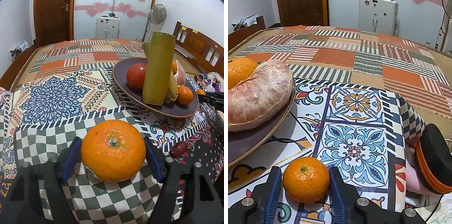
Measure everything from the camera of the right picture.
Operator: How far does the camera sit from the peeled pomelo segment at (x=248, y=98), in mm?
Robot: 125 millimeters
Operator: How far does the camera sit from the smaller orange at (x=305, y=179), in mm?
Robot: 93 millimeters
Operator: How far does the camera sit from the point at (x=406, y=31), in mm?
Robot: 1692 millimeters
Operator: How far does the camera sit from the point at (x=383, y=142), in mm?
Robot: 153 millimeters
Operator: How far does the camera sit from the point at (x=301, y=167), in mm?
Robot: 98 millimeters
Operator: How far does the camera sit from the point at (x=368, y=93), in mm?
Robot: 209 millimeters
